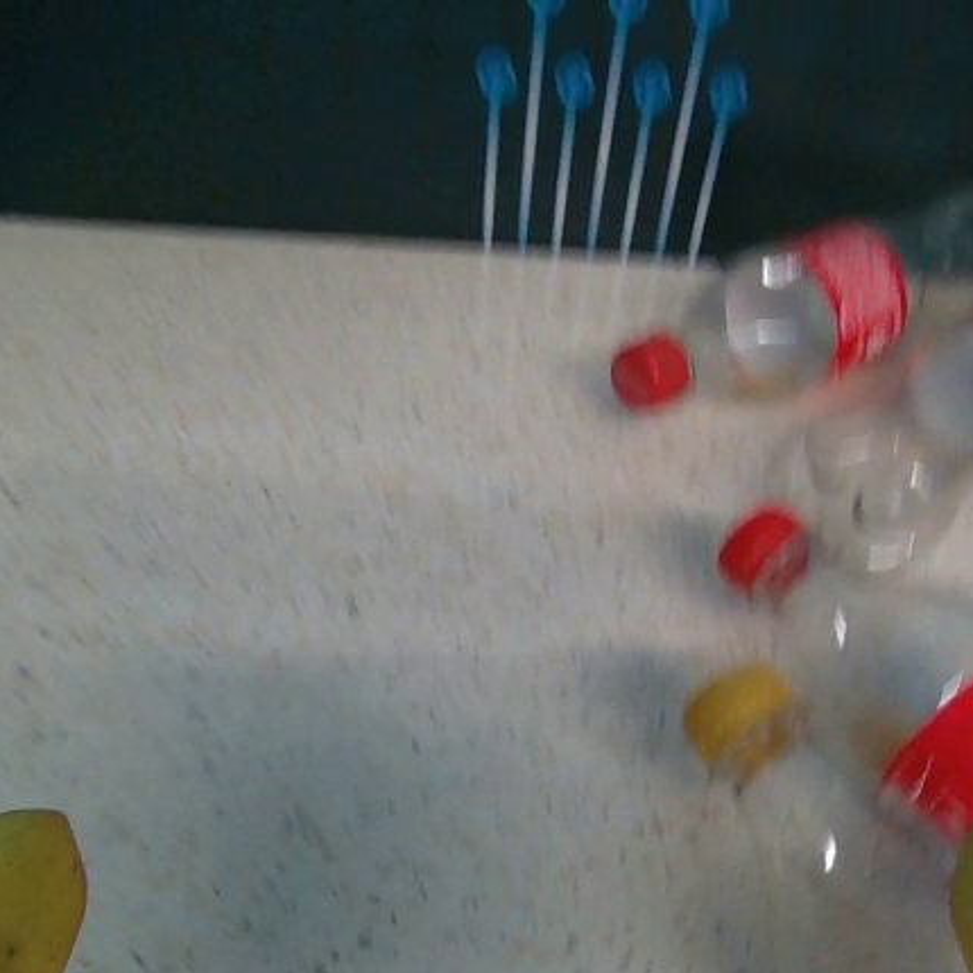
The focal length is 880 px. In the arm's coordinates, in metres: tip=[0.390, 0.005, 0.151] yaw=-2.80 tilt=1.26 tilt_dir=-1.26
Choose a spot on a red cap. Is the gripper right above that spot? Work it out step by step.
Red cap: at (763, 550)
Going straight down, the gripper lands: below the image
Offset right in the image ~ 0.086 m
Offset up in the image ~ 0.151 m
Image right, in the arm's axes = (cos(yaw), sin(yaw)) = (cos(-2.80), sin(-2.80)) = (-0.942, -0.335)
Image up, in the arm's axes = (-sin(yaw), cos(yaw)) = (0.335, -0.942)
Move = offset right * image right + offset up * image up = 0.086 * (-0.942, -0.335) + 0.151 * (0.335, -0.942) = (-0.030, -0.171) m
Goal = tip + move = (0.390, 0.005) + (-0.030, -0.171) = (0.360, -0.166) m
Length of the move = sqrt((-0.030)**2 + (-0.171)**2) = 0.174 m
Lined up (within 0.02 m)? 0.174 >= 0.02, so no
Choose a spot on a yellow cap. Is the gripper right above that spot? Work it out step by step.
Yellow cap: at (741, 716)
Going straight down, the gripper lands: below the image
Offset right in the image ~ 0.066 m
Offset up in the image ~ 0.088 m
Image right, in the arm's axes = (cos(yaw), sin(yaw)) = (cos(-2.80), sin(-2.80)) = (-0.942, -0.335)
Image up, in the arm's axes = (-sin(yaw), cos(yaw)) = (0.335, -0.942)
Move = offset right * image right + offset up * image up = 0.066 * (-0.942, -0.335) + 0.088 * (0.335, -0.942) = (-0.033, -0.105) m
Goal = tip + move = (0.390, 0.005) + (-0.033, -0.105) = (0.357, -0.100) m
Length of the move = sqrt((-0.033)**2 + (-0.105)**2) = 0.110 m
Lined up (within 0.02 m)? 0.110 >= 0.02, so no
